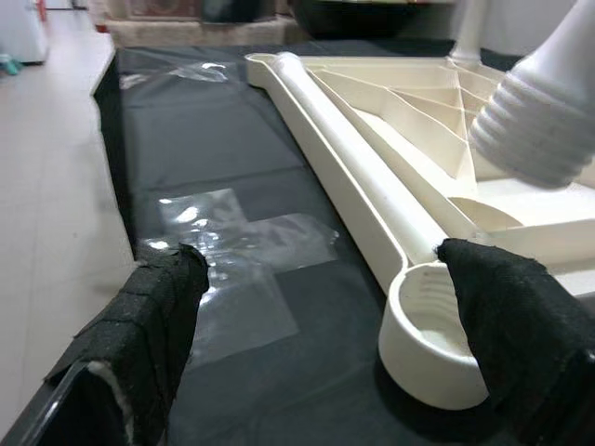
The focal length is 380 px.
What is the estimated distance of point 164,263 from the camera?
86 millimetres

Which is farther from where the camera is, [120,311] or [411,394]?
[411,394]

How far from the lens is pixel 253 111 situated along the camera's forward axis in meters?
0.442

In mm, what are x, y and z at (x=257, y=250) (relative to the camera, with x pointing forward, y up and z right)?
(239, -18, -27)

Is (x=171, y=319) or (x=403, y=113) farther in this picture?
(x=403, y=113)

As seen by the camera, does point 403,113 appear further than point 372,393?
Yes

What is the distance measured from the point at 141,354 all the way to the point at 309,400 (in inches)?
4.44

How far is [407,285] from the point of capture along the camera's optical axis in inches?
6.72

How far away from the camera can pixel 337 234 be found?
0.255 m

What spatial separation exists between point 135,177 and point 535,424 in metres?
0.312

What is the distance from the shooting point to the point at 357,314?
199 millimetres

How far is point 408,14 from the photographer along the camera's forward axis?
861 mm

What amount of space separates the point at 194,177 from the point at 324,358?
197 millimetres

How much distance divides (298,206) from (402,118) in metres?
0.193

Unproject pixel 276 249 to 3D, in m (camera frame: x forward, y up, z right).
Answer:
(0.240, -0.017, -0.015)

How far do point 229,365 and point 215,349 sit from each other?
0.011 meters

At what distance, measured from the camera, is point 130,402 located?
63 mm

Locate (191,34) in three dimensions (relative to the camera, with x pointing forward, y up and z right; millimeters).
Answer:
(1000, 502, -288)

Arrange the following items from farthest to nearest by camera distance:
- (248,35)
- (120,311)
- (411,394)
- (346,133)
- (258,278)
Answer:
(248,35) → (346,133) → (258,278) → (411,394) → (120,311)

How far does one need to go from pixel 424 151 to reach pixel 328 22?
650 millimetres

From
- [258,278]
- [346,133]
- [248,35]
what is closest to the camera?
[258,278]

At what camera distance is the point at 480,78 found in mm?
540

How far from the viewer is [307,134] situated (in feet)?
1.120
